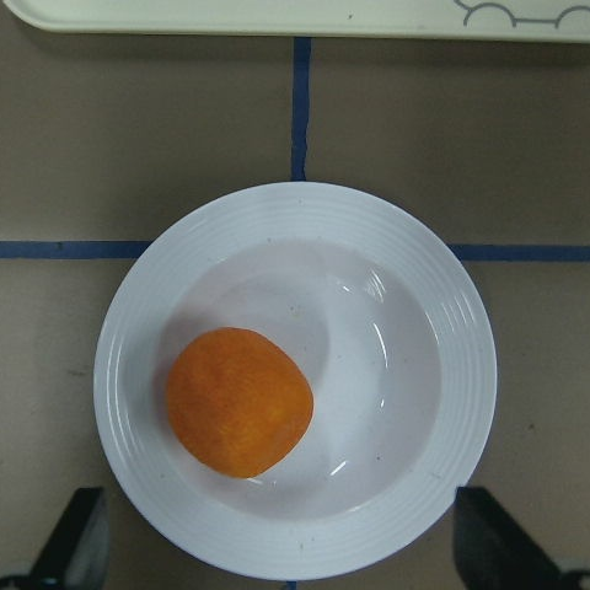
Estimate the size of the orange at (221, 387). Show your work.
True size ≈ 7.9 cm
Edge pixels: (184, 350), (287, 452)
Size in the image = sqrt((287 - 184)^2 + (452 - 350)^2) = 145 px
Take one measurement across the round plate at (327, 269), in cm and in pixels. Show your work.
True size ≈ 23.4 cm
Edge pixels: (95, 381), (495, 381)
Size in the image = 495 - 95 = 400 px
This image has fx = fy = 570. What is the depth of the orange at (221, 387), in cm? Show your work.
Distance = focal length * true size / size in the image = 570 * 7.9 / 145 = 31.1 cm
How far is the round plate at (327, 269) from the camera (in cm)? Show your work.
Distance = focal length * true size / size in the image = 570 * 23.4 / 400 = 33.3 cm
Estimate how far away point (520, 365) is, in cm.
37.2
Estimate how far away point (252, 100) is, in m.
0.344
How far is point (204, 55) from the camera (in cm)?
34.0
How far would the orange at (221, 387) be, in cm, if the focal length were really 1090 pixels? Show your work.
Distance = focal length * true size / size in the image = 1090 * 7.9 / 145 = 59.4 cm
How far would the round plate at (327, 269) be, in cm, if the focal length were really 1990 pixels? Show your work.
Distance = focal length * true size / size in the image = 1990 * 23.4 / 400 = 116.4 cm
